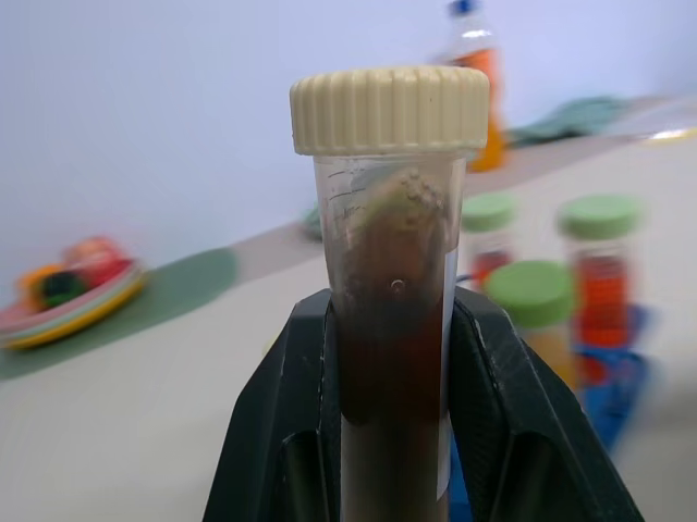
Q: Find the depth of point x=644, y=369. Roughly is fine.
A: 25 cm
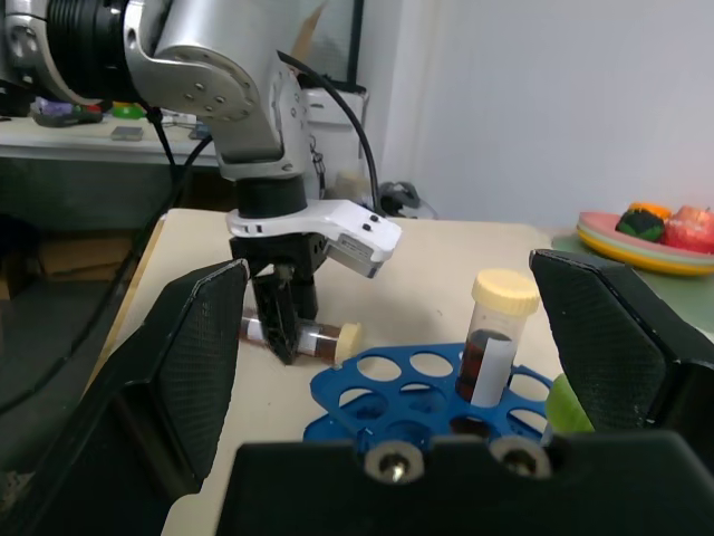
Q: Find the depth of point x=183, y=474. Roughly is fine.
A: 7 cm
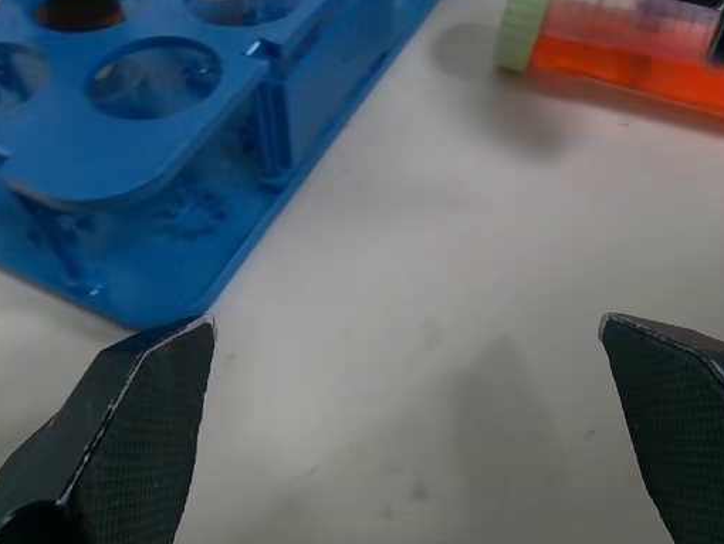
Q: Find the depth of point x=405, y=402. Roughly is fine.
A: 12 cm
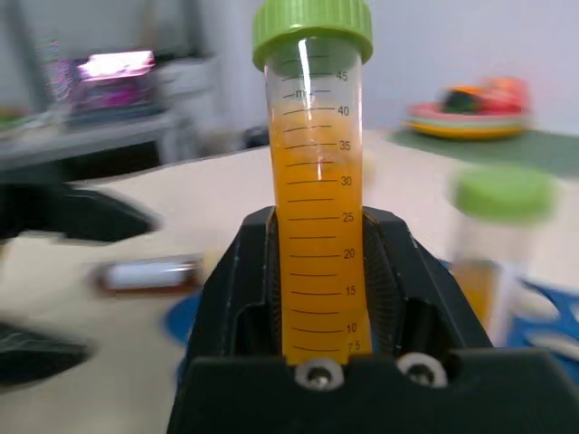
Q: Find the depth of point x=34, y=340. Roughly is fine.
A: 11 cm
